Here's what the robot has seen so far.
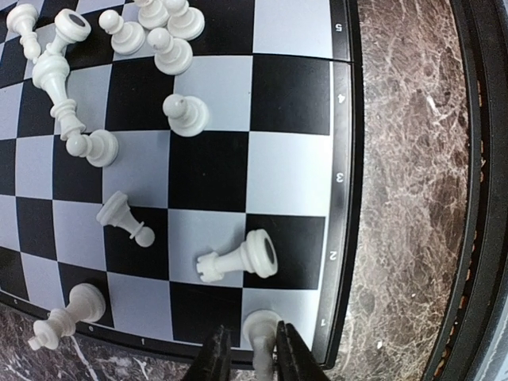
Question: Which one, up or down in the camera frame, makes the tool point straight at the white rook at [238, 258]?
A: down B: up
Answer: B

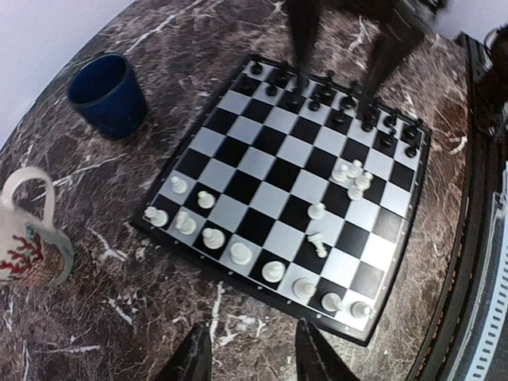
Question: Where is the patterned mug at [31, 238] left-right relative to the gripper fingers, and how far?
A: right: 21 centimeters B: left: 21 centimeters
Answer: B

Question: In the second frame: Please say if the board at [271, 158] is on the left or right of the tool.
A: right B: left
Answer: A

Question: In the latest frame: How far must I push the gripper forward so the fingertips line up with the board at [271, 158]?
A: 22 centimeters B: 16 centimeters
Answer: A

